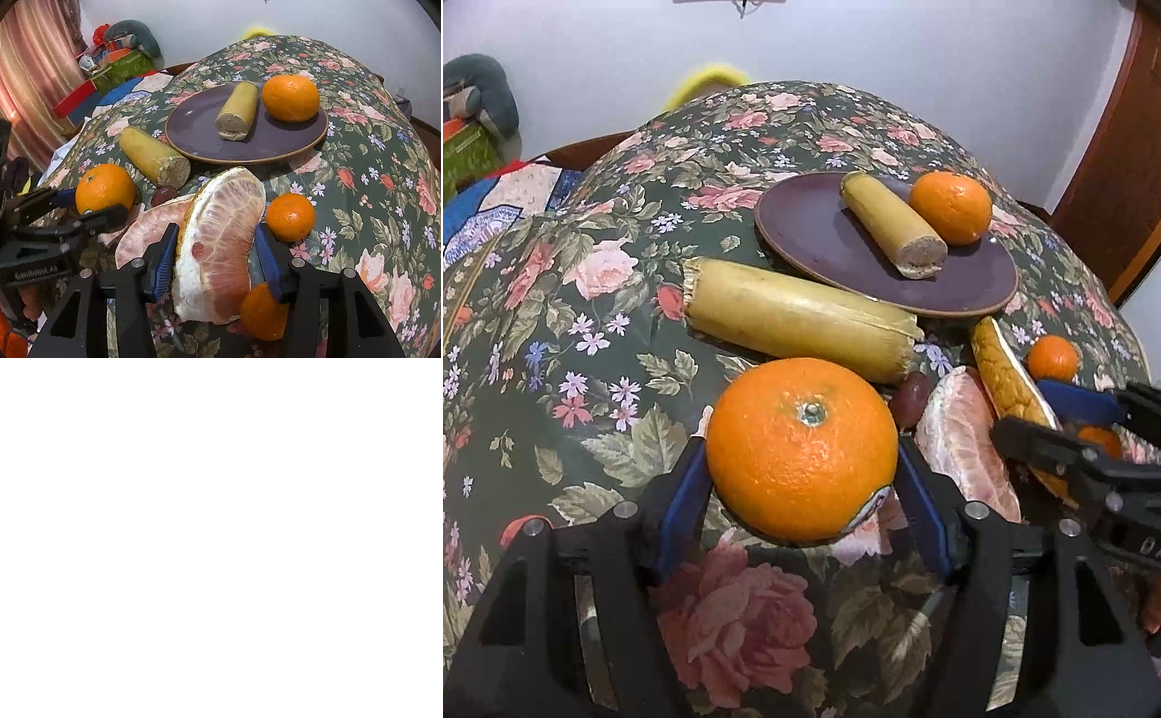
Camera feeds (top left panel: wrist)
1. Identify the one closer to the camera: point [222, 232] or point [350, 153].
point [222, 232]
2. Estimate the camera's range to the pomelo wedge at [218, 245]. Give it in centimeters.
Approximately 9.7 centimeters.
3. Distance of the small mandarin at [290, 216] from the lens? Give it in centimeters.
Somewhere near 10.2 centimeters.
